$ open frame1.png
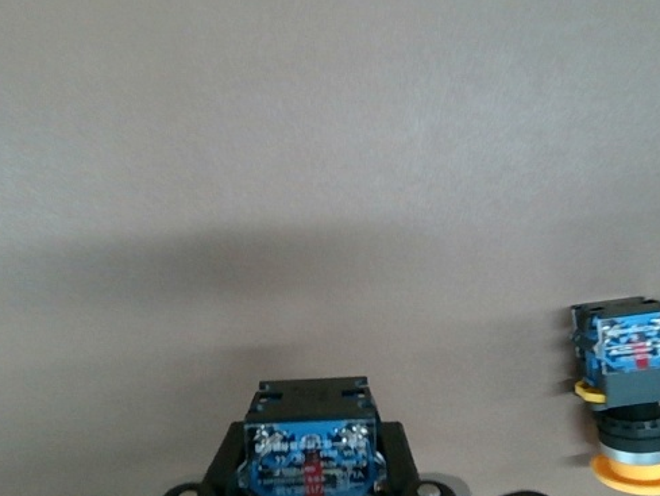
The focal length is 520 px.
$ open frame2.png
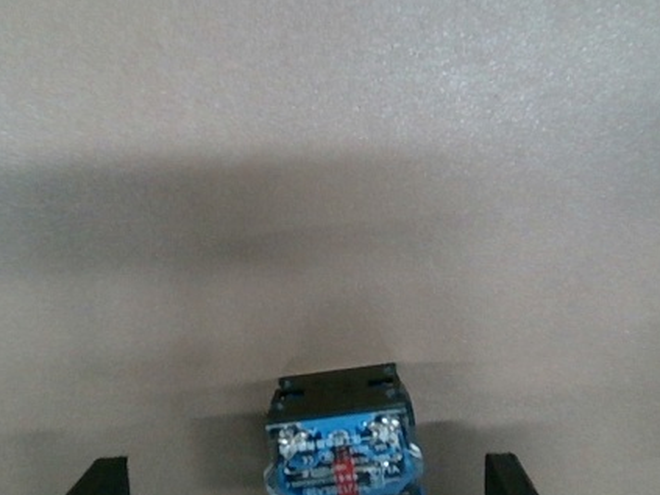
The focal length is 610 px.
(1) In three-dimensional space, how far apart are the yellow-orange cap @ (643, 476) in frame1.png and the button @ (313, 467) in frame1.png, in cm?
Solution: Approx. 15.9 centimeters.
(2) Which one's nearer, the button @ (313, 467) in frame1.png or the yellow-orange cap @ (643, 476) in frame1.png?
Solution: The button.
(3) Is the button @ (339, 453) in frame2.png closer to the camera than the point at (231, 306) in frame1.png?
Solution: Yes.
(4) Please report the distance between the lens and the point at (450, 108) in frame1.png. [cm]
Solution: Approx. 22.2 centimeters.
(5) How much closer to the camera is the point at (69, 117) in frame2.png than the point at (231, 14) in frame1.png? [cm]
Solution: 7.3 centimeters.
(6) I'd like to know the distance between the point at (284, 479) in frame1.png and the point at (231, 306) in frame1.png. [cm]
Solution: Approx. 11.9 centimeters.
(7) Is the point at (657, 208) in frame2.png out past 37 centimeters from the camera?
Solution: No.
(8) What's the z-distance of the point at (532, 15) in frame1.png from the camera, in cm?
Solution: Approx. 21.6 centimeters.
